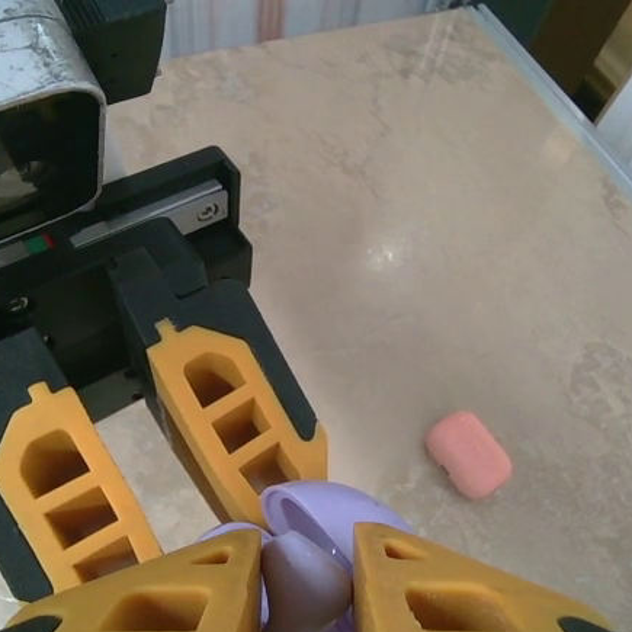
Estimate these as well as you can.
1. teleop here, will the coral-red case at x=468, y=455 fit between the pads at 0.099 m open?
yes
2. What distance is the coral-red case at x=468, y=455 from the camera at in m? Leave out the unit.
0.404
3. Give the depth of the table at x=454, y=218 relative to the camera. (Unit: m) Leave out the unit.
0.537
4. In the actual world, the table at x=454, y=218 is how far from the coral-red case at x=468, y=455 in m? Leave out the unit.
0.239
